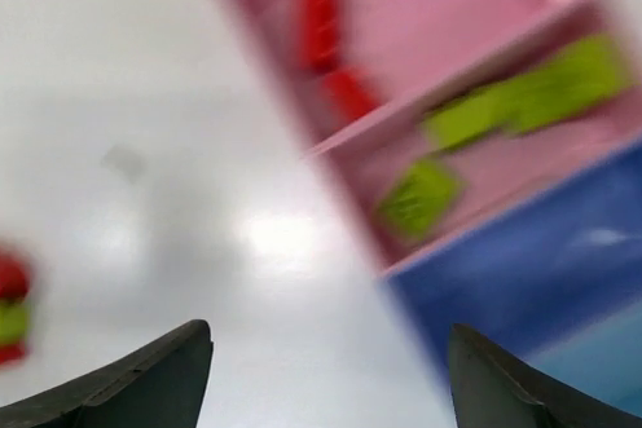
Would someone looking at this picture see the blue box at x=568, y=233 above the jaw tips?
Yes.
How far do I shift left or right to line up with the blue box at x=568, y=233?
Approximately 5.7 inches to the right.
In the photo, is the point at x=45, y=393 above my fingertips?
No.
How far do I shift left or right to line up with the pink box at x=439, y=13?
Approximately 2.5 inches to the right.
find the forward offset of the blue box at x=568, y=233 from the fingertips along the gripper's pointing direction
5.6 inches forward.
